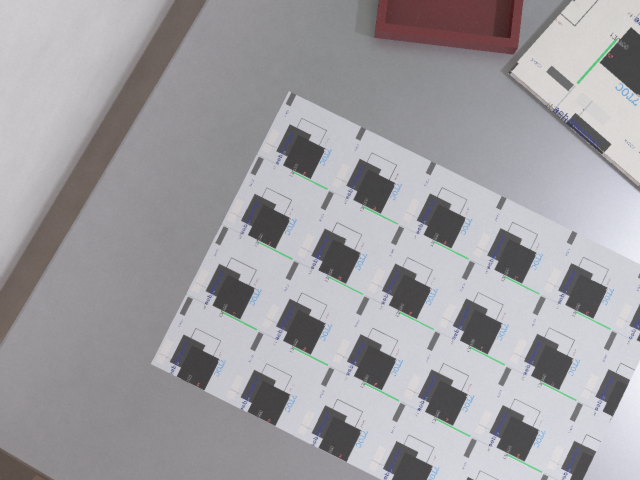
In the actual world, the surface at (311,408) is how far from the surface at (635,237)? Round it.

around 25 cm

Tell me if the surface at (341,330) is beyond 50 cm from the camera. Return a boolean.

true

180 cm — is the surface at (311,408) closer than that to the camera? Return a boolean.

true

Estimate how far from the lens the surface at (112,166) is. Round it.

around 94 cm

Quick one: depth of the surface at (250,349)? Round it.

around 93 cm

